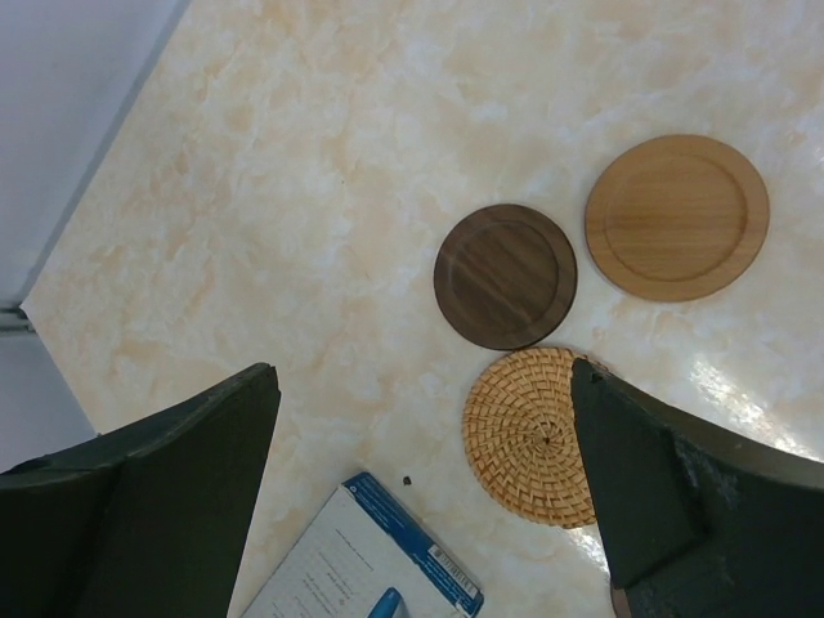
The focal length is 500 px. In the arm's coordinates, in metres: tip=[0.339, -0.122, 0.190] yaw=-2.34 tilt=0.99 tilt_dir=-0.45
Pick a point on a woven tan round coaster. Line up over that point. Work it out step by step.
Woven tan round coaster: pixel (534, 435)
Where the gripper would land: (547, 352)
Gap right in the image: about -0.009 m
Gap up in the image: about -0.050 m
Image right, in the arm's axes = (cos(yaw), sin(yaw)) = (cos(-2.34), sin(-2.34)) = (-0.696, -0.718)
Image up, in the arm's axes = (-sin(yaw), cos(yaw)) = (0.718, -0.696)
Move = gap right * image right + gap up * image up = -0.009 * (-0.696, -0.718) + (-0.050) * (0.718, -0.696) = (-0.030, 0.041) m
Target = tip + move = (0.339, -0.122) + (-0.030, 0.041) = (0.309, -0.081) m
Distance to move = sqrt((-0.030)^2 + 0.041^2) = 0.051 m
Lined up before the move (within 0.02 m)? 0.051 >= 0.02, so no
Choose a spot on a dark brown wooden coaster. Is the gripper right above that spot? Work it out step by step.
Dark brown wooden coaster: pixel (505, 276)
Where the gripper would land: (547, 352)
Gap right in the image: about -0.025 m
Gap up in the image: about 0.047 m
Image right, in the arm's axes = (cos(yaw), sin(yaw)) = (cos(-2.34), sin(-2.34)) = (-0.696, -0.718)
Image up, in the arm's axes = (-sin(yaw), cos(yaw)) = (0.718, -0.696)
Move = gap right * image right + gap up * image up = -0.025 * (-0.696, -0.718) + 0.047 * (0.718, -0.696) = (0.051, -0.015) m
Target = tip + move = (0.339, -0.122) + (0.051, -0.015) = (0.390, -0.137) m
Distance to move = sqrt(0.051^2 + (-0.015)^2) = 0.053 m
Lined up (within 0.02 m)? 0.053 >= 0.02, so no
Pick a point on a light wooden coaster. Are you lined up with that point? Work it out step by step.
Light wooden coaster: pixel (676, 216)
Where the gripper would land: (547, 352)
Gap right in the image: about 0.071 m
Gap up in the image: about 0.075 m
Image right, in the arm's axes = (cos(yaw), sin(yaw)) = (cos(-2.34), sin(-2.34)) = (-0.696, -0.718)
Image up, in the arm's axes = (-sin(yaw), cos(yaw)) = (0.718, -0.696)
Move = gap right * image right + gap up * image up = 0.071 * (-0.696, -0.718) + 0.075 * (0.718, -0.696) = (0.004, -0.103) m
Target = tip + move = (0.339, -0.122) + (0.004, -0.103) = (0.343, -0.225) m
Distance to move = sqrt(0.004^2 + (-0.103)^2) = 0.103 m
Lined up (within 0.02 m)? 0.103 >= 0.02, so no
